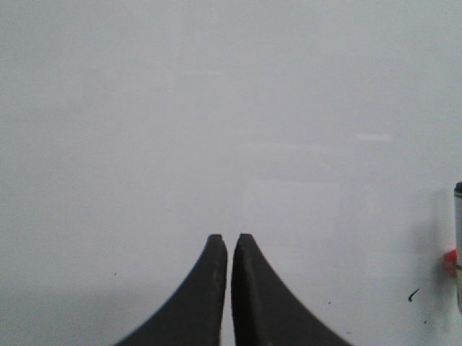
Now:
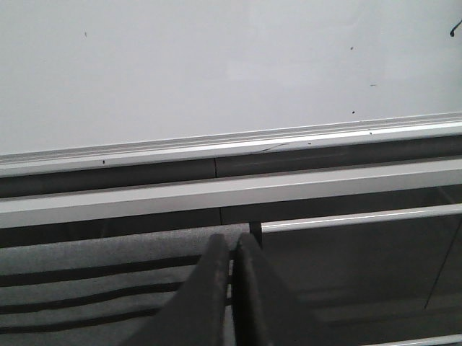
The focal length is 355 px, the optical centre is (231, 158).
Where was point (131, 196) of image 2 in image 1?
out of view
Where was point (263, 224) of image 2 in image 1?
out of view
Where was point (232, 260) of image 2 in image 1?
on the gripper
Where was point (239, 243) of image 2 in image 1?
on the gripper
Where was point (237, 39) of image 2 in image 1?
hidden
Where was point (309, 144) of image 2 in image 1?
out of view
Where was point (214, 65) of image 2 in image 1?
hidden
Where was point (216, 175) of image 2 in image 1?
out of view
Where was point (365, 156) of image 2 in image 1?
out of view
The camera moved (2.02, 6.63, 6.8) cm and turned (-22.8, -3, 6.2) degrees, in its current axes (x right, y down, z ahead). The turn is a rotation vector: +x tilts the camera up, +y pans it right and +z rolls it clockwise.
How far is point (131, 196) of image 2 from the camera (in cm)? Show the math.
Same point in image 1: out of view, so can't triangulate
Depth ~ 31.0 cm
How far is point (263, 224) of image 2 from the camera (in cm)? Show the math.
Same point in image 1: out of view, so can't triangulate
Depth ~ 35.1 cm
